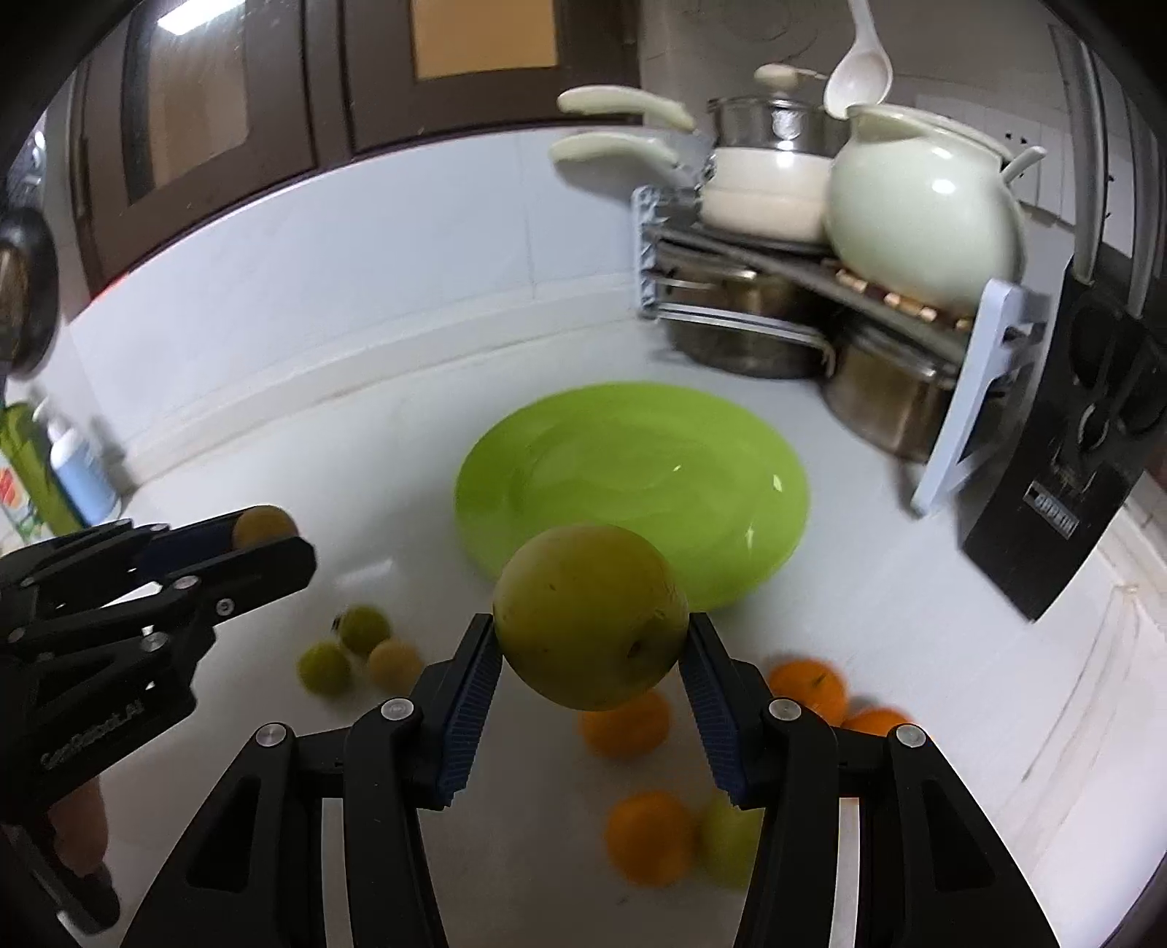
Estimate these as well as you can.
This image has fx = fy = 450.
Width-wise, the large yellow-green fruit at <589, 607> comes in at 0.044 m.
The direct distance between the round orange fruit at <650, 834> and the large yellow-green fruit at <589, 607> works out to 0.096 m.
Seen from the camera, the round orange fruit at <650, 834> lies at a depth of 0.121 m.
